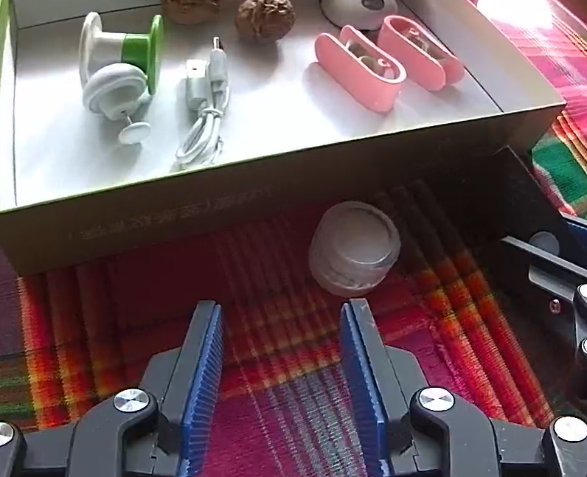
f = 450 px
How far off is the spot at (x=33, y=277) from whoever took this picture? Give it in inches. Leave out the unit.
5.1
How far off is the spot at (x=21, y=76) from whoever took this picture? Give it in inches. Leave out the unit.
6.6
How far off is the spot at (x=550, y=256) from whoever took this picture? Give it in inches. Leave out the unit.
5.5
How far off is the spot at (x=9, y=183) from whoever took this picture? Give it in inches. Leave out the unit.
5.2
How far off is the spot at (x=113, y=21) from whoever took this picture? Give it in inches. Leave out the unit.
7.8
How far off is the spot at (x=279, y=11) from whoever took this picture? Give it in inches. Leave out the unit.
7.5
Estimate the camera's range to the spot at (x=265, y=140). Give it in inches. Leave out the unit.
6.9
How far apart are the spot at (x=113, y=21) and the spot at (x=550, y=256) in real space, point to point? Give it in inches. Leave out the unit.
8.8
